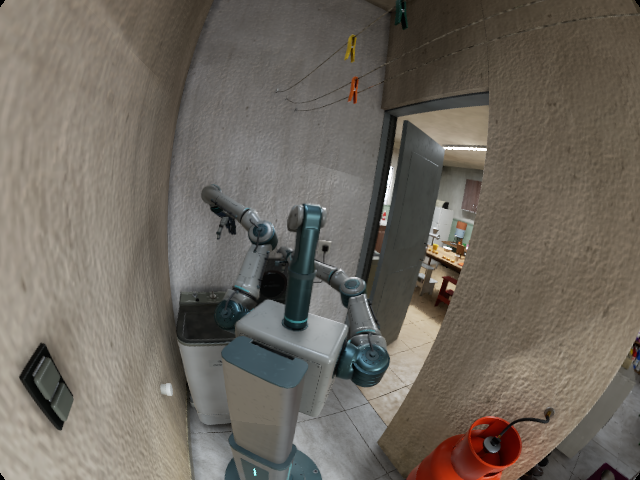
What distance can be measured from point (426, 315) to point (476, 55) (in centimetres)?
313.1

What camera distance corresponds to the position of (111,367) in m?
0.35

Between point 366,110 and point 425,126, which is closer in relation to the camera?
point 366,110

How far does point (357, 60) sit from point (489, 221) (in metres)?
1.23

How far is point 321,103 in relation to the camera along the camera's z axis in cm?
121.5

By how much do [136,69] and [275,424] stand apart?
923mm

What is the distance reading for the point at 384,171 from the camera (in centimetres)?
149.6

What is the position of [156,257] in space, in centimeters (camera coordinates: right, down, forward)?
(-72.7, 7.8, 88.8)

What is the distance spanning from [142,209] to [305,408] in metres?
0.81

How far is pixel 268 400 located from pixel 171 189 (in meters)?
1.09

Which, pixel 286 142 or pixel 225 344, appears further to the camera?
pixel 286 142

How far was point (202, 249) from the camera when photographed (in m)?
1.20

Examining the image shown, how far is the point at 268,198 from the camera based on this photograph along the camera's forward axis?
126.7 cm

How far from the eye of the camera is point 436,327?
2731mm

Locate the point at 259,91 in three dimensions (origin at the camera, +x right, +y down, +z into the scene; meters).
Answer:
(-0.321, -0.788, 1.069)

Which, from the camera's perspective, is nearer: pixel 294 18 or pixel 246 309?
pixel 246 309

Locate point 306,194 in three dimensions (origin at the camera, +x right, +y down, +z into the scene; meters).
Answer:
(-0.077, -0.260, 1.345)

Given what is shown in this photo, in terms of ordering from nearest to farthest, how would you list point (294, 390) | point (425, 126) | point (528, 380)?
point (294, 390)
point (528, 380)
point (425, 126)

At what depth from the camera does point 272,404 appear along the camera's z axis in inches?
15.50

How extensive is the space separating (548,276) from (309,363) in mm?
772

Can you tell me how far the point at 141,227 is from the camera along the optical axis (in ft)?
2.21

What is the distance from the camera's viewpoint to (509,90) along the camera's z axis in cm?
58.2

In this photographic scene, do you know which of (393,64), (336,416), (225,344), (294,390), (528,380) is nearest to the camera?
(294,390)
